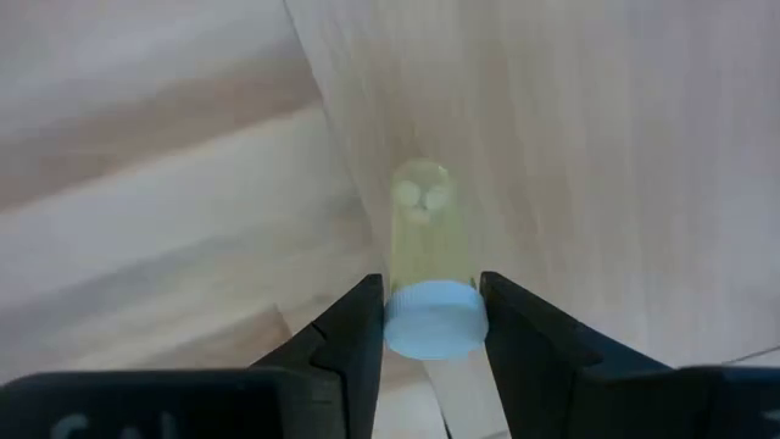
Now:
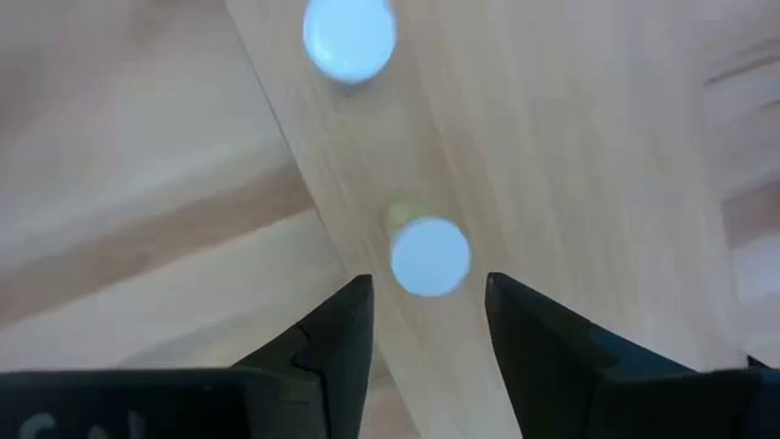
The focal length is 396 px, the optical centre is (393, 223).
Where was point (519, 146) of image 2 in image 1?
[604, 28]
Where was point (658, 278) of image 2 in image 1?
[746, 222]
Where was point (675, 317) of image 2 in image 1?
[754, 271]
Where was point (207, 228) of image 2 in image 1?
[182, 126]
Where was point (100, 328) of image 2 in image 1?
[55, 243]
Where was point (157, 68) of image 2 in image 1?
out of view
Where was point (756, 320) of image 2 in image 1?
out of view
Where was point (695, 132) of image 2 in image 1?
out of view
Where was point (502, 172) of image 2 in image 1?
[576, 64]
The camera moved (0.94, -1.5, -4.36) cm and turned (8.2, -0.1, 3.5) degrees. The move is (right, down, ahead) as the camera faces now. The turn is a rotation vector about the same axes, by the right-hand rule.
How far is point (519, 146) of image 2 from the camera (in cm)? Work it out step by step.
Match in image 1: (604, 28)
Lens distortion: small
Corrected for the turn = (604, 28) rotated by (-8.2, 0.1, -3.5) degrees = (583, 83)
Parallax in x = 583 - 519 = 64 px
Pixels from centre = 583 - 393 = 190 px
Depth = (focal length * move right - pixels from centre * move ahead) / parallax = (396 * 0.94 - 190 * (-4.36)) / 64 = (372.24 - (-828.4)) / 64 = 1200.64 / 64 = 18.8 cm
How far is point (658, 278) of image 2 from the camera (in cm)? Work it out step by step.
Match in image 1: (746, 222)
Lens distortion: small
Corrected for the turn = (746, 222) rotated by (-8.2, 0.1, -3.5) degrees = (750, 257)
Parallax in x = 750 - 658 = 92 px
Pixels from centre = 750 - 393 = 357 px
Depth = (focal length * move right - pixels from centre * move ahead) / parallax = (396 * 0.94 - 357 * (-4.36)) / 92 = (372.24 - (-1556.52)) / 92 = 1928.76 / 92 = 21.0 cm
